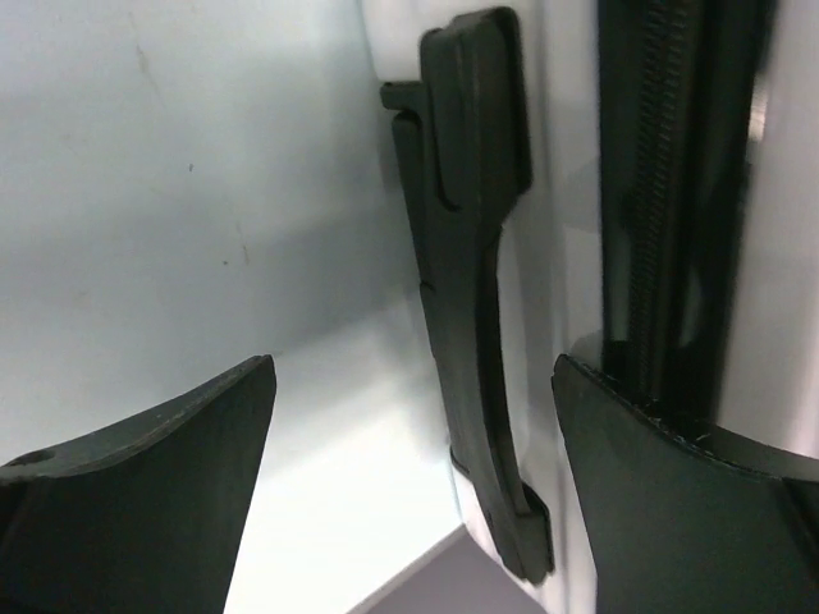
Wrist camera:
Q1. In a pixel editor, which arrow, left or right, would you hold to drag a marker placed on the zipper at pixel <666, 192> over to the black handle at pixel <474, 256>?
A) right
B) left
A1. B

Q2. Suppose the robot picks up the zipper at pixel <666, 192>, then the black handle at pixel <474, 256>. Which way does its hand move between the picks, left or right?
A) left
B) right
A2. A

